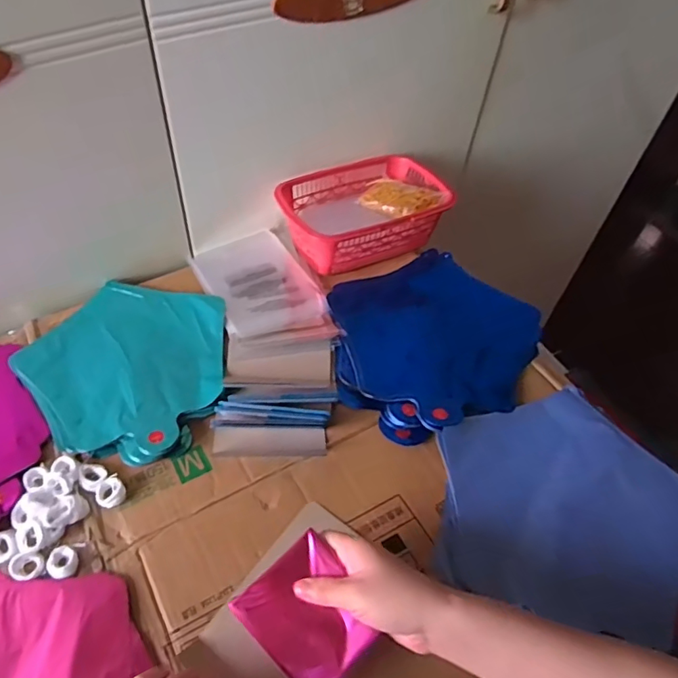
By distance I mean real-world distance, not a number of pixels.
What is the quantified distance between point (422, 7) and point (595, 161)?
0.733 metres

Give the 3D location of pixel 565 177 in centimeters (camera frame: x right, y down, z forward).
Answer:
(51.7, -37.3, 132.4)

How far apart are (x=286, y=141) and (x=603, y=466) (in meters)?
0.584

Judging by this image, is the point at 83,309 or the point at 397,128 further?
the point at 397,128

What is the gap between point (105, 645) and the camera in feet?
1.283

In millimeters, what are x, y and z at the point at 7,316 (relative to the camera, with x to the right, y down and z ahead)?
(-405, -27, 599)

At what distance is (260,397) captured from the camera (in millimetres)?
536

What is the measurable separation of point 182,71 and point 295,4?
0.187 metres

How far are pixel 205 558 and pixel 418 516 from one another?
203 mm

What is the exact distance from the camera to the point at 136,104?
0.637 metres

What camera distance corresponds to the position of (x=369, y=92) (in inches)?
30.24

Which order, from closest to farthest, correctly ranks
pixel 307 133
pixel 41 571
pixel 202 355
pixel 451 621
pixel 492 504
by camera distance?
pixel 451 621 < pixel 41 571 < pixel 492 504 < pixel 202 355 < pixel 307 133

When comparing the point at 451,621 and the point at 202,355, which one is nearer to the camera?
the point at 451,621

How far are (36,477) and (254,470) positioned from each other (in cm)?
21.4

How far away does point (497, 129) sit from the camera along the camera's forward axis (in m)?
1.324

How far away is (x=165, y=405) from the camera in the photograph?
537 millimetres

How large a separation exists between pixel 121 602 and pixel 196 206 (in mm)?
546

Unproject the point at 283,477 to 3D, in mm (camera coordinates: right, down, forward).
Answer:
(-56, 137, 506)

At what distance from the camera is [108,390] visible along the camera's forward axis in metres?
0.546

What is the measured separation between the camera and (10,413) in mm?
527

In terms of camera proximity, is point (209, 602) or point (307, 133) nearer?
point (209, 602)

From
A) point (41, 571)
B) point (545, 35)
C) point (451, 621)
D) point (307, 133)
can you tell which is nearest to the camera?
point (451, 621)

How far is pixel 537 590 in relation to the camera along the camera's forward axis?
45.7cm
